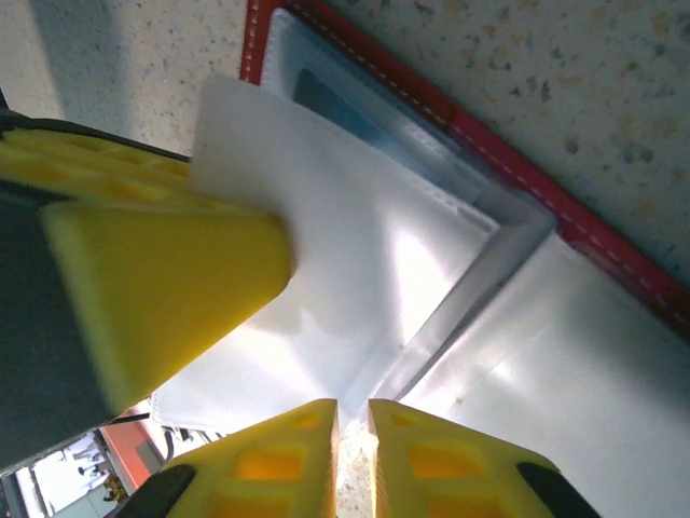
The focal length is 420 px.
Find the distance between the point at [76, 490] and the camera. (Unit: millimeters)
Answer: Roughly 2691mm.
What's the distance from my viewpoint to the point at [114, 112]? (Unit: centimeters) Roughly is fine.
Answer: It's 21cm away.
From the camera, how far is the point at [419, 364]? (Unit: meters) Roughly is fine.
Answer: The camera is 0.10m from the point at [419, 364].
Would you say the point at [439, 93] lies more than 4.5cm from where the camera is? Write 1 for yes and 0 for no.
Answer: 1
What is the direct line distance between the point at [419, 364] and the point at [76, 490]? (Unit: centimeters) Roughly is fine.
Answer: About 345cm.
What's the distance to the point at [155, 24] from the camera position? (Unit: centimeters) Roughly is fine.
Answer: Looks like 15cm.
